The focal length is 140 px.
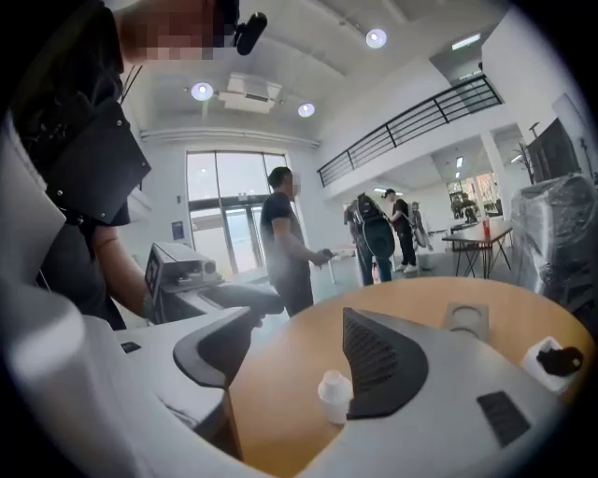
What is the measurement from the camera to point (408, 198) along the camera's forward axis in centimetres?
764.4

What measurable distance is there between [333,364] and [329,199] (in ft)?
23.46

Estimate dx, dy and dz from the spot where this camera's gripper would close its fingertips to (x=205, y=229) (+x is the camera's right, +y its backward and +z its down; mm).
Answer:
(-3274, -4306, -331)

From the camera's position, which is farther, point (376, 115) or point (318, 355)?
point (376, 115)

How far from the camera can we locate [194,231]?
4195 mm

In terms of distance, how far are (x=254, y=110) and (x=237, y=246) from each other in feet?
17.19

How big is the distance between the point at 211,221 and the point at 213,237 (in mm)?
577

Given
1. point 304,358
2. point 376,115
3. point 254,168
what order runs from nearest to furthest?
1. point 304,358
2. point 376,115
3. point 254,168

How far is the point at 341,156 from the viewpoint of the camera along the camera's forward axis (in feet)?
18.62

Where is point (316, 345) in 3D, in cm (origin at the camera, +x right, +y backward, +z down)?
(7.1, -47.7, 43.5)

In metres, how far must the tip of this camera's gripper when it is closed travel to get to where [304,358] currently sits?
0.51

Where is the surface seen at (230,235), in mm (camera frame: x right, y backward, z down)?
(-2524, -4906, -51)

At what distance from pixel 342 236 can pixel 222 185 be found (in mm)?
6149

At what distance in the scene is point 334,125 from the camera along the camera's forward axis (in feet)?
17.77

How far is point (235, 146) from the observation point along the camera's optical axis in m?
4.98

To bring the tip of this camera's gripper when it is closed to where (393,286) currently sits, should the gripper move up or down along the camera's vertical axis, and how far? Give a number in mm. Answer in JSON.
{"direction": "down", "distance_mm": 255}

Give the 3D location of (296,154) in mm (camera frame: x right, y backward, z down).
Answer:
(-93, -6441, -4138)

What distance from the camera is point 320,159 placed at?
22.101 ft

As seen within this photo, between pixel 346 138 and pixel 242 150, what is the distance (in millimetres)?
4551

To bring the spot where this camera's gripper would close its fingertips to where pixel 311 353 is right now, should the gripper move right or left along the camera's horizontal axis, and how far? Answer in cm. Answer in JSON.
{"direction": "right", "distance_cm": 5.7}

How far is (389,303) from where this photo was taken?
0.60 metres

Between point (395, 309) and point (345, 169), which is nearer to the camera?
point (395, 309)

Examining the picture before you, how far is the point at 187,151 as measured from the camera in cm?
408.7

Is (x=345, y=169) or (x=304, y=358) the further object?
(x=345, y=169)

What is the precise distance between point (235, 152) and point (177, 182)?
8.863 feet

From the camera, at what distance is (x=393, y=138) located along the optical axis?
365.7 centimetres

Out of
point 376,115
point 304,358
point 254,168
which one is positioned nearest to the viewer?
point 304,358
